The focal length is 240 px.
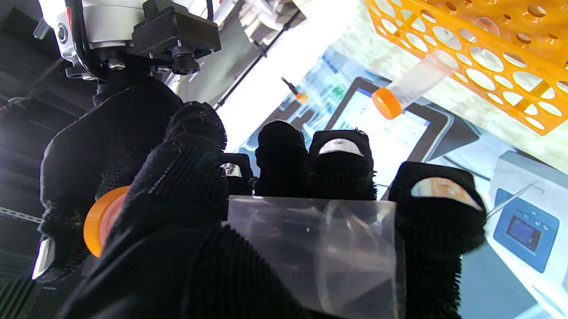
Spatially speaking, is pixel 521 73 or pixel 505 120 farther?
pixel 505 120

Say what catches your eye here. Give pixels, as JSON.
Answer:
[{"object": "test tube", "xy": [310, 248]}]

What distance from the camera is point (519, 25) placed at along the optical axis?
7.84 inches

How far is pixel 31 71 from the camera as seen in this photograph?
245.7 centimetres

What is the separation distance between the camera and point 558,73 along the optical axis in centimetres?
14.7

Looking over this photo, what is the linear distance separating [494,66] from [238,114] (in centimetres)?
120.0

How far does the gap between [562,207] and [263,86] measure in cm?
114.4

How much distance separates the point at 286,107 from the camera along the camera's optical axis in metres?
1.100

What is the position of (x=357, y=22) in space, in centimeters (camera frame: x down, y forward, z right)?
(-29.5, 52.3, 16.5)

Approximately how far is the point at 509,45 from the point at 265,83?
118.0 cm

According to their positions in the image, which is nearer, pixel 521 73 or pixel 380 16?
pixel 521 73

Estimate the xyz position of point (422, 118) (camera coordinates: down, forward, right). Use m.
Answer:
(-0.117, 0.703, 0.411)

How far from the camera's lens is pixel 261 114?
3.838 feet

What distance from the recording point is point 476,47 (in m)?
0.191

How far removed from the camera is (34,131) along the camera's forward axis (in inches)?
98.05

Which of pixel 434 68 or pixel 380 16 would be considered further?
pixel 380 16

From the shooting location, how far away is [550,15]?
0.172 meters

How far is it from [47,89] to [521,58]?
12.165ft
